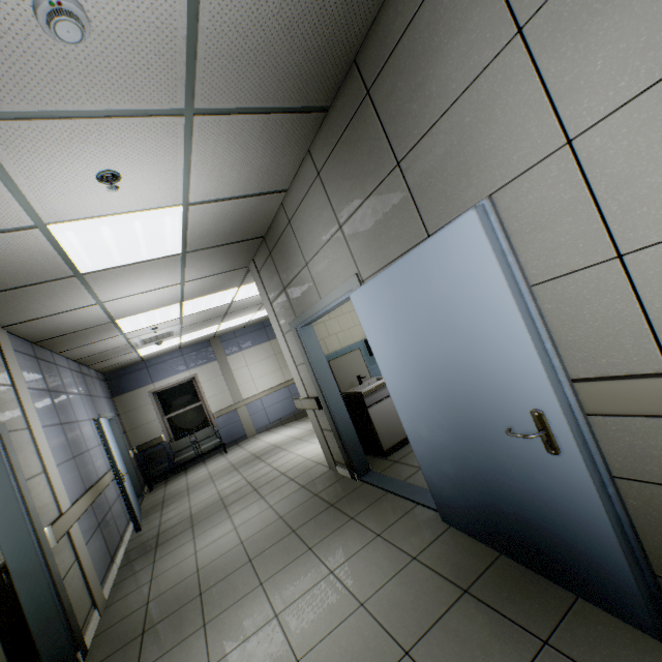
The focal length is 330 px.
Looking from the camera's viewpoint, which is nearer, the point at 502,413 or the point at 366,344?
the point at 502,413

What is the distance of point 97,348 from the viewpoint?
6.15m

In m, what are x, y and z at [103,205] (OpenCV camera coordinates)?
(-1.66, -0.92, 2.42)

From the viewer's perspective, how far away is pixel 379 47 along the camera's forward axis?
188 cm

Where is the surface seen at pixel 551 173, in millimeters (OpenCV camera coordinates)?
(919, -656, 1377)

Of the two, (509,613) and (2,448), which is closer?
(509,613)

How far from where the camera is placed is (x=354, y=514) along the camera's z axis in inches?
135

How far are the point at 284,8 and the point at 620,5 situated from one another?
1353 millimetres

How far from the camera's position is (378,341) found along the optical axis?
264cm

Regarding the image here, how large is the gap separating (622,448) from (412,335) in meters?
1.16

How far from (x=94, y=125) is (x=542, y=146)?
7.25 ft

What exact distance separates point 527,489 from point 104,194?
128 inches

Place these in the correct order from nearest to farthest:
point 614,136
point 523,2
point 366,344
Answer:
point 614,136, point 523,2, point 366,344

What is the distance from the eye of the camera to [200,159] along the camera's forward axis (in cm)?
235

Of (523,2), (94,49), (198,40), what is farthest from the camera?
(198,40)

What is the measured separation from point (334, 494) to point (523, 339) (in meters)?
3.34

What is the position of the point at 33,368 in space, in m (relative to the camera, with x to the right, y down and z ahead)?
(-3.86, 0.49, 4.29)

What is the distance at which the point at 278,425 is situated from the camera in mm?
10656

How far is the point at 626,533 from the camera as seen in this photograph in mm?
1436

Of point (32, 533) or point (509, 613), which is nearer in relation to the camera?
point (509, 613)

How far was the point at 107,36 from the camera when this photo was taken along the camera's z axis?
1402 mm

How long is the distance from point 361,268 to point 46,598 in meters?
3.83

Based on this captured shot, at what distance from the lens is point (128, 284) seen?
396 cm
